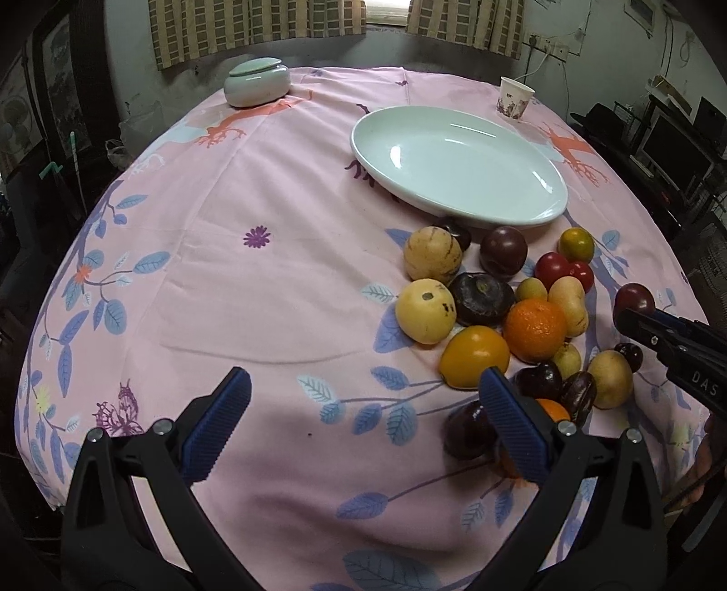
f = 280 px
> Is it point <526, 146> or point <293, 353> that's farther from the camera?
Point <526, 146>.
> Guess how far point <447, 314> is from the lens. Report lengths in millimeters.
The camera is 154 millimetres from point <447, 314>.
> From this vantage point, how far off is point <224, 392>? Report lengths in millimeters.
That's 87 millimetres.
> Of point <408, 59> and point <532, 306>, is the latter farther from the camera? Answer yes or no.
no
